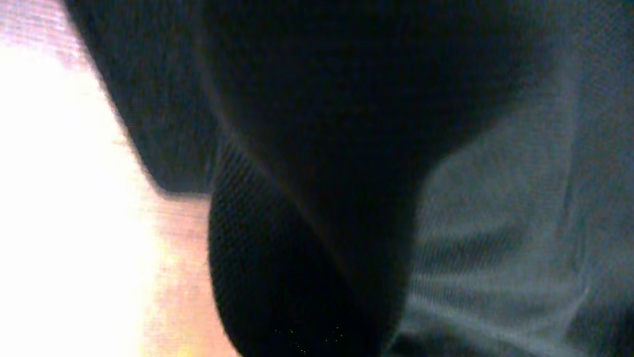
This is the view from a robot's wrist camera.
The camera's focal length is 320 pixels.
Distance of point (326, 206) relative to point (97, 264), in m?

I get 0.068 m.

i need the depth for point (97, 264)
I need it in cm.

Maybe 9.1 cm.

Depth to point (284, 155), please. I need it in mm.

It's roughly 73 mm from the lens.

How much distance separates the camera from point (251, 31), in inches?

Close to 2.3 in.

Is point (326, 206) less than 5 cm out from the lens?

No

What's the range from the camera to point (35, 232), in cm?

8.2 cm or so.

